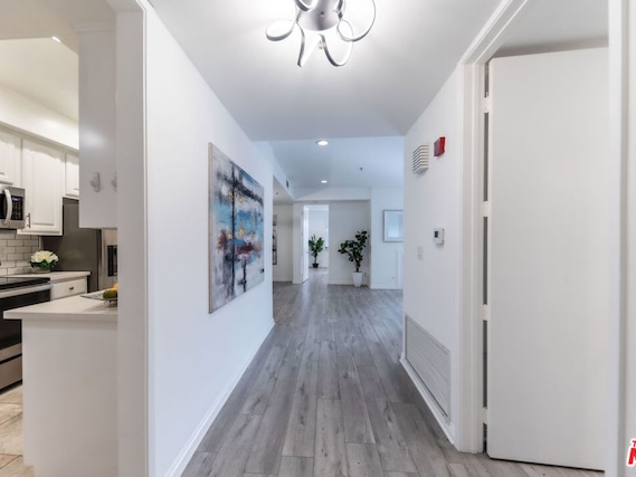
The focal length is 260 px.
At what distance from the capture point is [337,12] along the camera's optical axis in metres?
1.09

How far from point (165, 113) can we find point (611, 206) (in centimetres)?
181

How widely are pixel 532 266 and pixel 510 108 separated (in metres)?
0.89

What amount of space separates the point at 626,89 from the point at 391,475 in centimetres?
186

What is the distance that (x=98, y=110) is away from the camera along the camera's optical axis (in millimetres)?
1331

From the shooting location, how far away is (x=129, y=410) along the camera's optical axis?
1.17 metres

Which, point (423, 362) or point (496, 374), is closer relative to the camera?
point (496, 374)

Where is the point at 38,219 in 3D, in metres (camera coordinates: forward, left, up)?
(2.71, 2.84, 0.20)

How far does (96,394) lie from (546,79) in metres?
2.86

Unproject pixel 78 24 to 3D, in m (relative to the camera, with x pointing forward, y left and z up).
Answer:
(1.31, 1.18, 1.06)

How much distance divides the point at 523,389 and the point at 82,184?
258 cm

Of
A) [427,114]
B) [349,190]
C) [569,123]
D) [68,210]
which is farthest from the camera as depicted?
[349,190]

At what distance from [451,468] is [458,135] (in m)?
1.91

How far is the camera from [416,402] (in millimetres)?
2001

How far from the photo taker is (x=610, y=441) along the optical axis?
739mm

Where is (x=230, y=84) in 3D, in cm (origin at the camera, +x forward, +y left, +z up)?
(179, 59, 106)

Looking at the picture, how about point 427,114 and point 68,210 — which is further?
point 68,210

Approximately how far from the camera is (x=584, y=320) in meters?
1.37

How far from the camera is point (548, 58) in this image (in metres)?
1.40

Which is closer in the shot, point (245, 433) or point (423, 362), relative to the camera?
point (245, 433)

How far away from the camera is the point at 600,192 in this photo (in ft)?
4.43

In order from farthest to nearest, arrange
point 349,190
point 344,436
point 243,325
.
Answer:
point 349,190 → point 243,325 → point 344,436

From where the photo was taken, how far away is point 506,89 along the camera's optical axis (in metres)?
1.44
